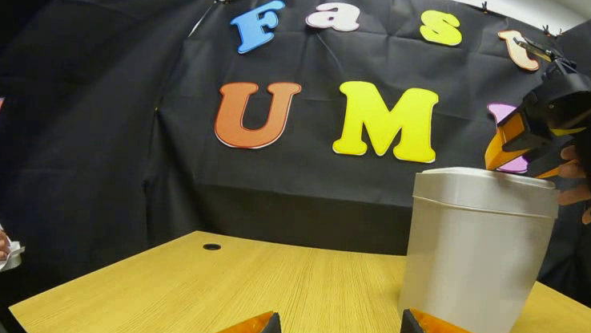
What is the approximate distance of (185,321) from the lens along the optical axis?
0.29 meters

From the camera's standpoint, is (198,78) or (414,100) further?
(198,78)

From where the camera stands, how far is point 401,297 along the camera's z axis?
13.65 inches

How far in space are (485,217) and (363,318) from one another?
0.27 m

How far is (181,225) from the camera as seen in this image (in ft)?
2.75

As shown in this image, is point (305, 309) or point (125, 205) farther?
point (125, 205)

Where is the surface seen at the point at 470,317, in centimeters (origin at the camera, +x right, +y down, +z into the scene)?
(21.3, 20.7, 20.8)

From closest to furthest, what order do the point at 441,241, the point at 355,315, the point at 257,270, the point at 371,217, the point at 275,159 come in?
the point at 441,241 < the point at 355,315 < the point at 257,270 < the point at 371,217 < the point at 275,159

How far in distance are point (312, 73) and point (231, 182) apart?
0.50 metres

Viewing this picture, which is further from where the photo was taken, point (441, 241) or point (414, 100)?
point (414, 100)

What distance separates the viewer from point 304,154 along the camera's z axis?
0.79 meters

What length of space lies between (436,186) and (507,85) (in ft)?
2.83

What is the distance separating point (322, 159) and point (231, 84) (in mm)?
462

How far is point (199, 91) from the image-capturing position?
879mm

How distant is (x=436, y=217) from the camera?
0.27 m

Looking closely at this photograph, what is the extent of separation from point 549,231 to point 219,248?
71.5 centimetres

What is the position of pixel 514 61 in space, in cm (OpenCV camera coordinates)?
(85.6, -57.3, 69.3)

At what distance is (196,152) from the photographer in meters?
0.85

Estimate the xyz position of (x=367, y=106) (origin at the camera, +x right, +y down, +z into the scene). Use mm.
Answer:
(227, -230, 797)

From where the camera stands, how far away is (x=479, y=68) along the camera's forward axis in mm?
755

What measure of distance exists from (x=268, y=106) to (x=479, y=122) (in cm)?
74.2

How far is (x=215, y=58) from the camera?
35.19 inches

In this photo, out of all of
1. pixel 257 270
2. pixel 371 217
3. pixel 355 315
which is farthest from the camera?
pixel 371 217
